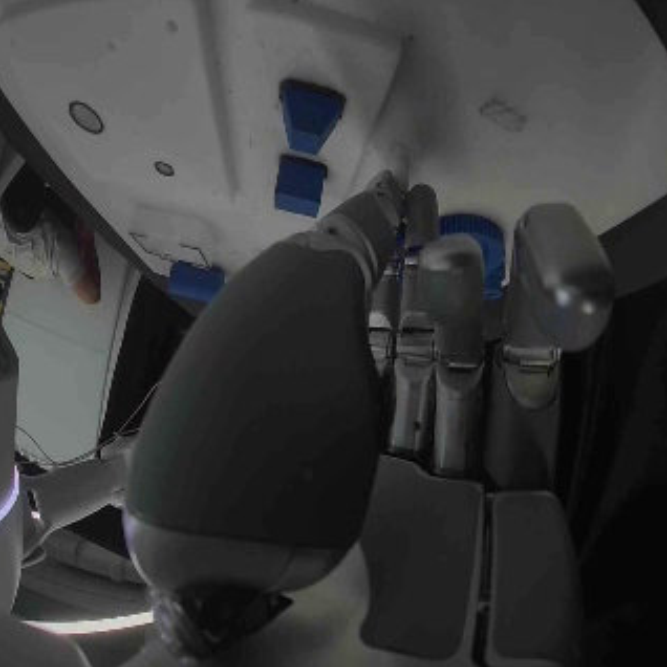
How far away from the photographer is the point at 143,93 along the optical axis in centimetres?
8.9

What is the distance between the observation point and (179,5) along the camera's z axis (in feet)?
0.187

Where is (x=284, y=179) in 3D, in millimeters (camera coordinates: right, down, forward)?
(-22, -55, 119)

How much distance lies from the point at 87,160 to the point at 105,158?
2.1 cm

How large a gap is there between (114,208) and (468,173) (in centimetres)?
28.8

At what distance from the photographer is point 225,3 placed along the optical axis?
0.210ft

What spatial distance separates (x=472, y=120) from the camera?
0.310ft

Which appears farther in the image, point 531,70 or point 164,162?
point 164,162

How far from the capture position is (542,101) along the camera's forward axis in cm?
7.7

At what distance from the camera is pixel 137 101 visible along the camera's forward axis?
3.63 inches

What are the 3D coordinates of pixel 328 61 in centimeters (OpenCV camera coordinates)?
(-0.2, -7.0, 7.6)

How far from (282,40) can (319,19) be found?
0.013 metres

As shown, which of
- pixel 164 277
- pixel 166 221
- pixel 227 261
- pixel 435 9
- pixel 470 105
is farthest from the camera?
pixel 164 277

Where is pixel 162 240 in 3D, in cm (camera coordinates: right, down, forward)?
(-14.0, -5.7, 20.5)

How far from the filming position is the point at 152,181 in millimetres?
151

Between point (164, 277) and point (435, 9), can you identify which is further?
point (164, 277)

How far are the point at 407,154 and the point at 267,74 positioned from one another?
0.070 metres

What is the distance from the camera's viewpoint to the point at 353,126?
10.0 cm

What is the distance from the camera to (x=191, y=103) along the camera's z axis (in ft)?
0.312

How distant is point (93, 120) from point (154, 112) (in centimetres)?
4.5

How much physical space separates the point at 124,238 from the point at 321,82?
314mm

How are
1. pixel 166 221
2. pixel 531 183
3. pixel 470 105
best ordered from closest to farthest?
pixel 470 105
pixel 531 183
pixel 166 221

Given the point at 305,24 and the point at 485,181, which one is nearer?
the point at 305,24
